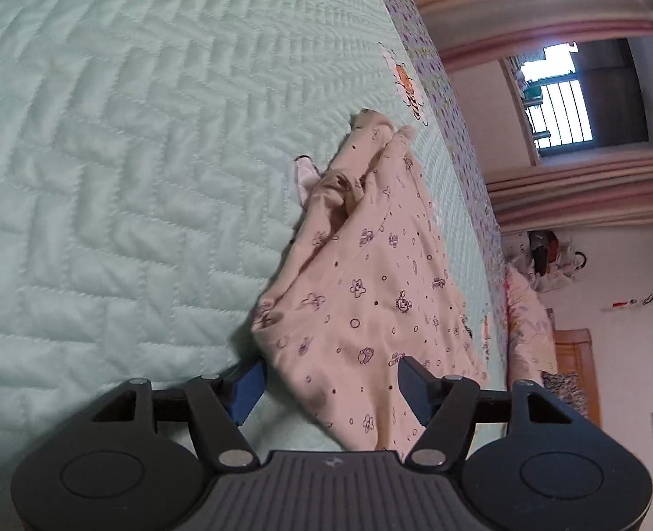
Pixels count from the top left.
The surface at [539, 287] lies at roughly 222.5 cm from the camera.
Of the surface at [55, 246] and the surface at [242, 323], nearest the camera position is the surface at [55, 246].
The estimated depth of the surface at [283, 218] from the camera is 16.8 cm.
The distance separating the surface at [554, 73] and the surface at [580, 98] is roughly 35.3 cm.
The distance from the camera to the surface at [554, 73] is 205.0 cm.
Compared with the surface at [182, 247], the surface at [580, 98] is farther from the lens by 195.6 cm.
